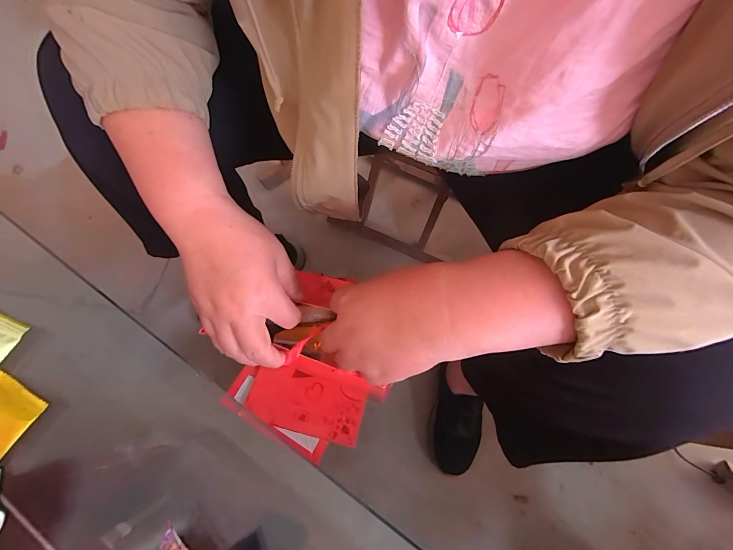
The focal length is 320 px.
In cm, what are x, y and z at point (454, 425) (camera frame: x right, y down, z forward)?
(16.2, 27.7, 59.7)

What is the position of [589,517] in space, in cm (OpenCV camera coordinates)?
(42.5, 46.3, 61.8)

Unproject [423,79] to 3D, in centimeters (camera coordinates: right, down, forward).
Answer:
(3.8, -12.9, 21.4)

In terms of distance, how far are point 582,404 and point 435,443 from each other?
0.336 m

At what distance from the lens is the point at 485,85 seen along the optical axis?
8.24 inches

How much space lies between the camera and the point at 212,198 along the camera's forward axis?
26.8 cm

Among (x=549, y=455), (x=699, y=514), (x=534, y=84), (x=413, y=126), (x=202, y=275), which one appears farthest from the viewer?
(x=699, y=514)

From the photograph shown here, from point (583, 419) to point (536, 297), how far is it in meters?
0.264

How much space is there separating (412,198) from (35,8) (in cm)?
141.0

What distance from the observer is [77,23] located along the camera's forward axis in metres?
0.235

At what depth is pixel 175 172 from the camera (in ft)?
0.851

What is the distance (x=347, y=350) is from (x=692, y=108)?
248mm

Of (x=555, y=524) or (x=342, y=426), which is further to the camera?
(x=555, y=524)

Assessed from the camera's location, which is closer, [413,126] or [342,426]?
[413,126]

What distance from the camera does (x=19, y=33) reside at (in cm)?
104.3

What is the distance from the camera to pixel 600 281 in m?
0.185

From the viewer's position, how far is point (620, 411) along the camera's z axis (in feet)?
1.072

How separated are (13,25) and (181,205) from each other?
1.461m

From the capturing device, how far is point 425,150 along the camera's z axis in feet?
0.810

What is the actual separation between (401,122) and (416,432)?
2.010 ft

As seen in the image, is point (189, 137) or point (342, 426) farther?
point (342, 426)

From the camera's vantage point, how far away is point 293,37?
0.218 m

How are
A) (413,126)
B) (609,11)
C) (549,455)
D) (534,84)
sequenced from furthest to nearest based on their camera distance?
(549,455) > (413,126) > (534,84) > (609,11)
